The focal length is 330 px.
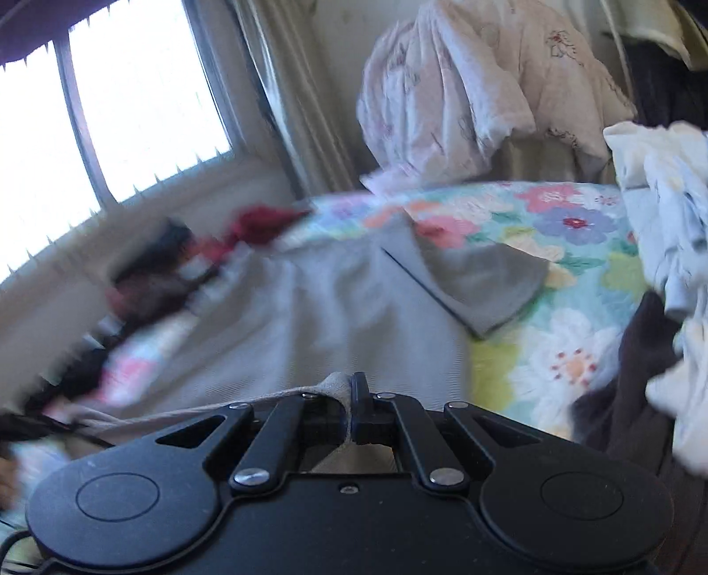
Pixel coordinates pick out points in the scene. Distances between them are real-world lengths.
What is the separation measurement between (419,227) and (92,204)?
121.6 centimetres

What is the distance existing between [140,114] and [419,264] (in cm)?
142.1

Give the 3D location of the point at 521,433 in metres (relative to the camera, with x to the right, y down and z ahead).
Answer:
(0.043, 0.031, 0.070)

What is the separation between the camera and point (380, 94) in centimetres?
98.2

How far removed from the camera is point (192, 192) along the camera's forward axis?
1224mm

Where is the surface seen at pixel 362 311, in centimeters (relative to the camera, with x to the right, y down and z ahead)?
(1.7, 0.5, 41.2)

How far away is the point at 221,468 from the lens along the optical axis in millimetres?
64

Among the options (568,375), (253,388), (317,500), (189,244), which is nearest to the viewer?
(317,500)

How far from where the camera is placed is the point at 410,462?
0.219 feet

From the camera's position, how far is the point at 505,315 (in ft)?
1.059

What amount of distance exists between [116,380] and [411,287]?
53.6 cm

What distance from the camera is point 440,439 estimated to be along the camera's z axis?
70 mm

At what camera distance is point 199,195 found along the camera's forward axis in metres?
1.247

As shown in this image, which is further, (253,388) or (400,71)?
(400,71)

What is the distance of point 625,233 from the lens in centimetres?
36.7

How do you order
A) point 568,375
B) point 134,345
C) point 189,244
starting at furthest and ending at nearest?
point 189,244
point 134,345
point 568,375

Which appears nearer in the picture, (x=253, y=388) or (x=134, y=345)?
(x=253, y=388)

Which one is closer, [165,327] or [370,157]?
[165,327]

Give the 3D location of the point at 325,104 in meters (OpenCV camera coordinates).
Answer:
(-0.108, -0.976, 1.365)

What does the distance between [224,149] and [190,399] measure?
53.92 inches

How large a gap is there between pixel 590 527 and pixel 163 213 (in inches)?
56.17

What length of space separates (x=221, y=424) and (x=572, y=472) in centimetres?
8.3

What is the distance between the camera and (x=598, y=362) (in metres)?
0.227
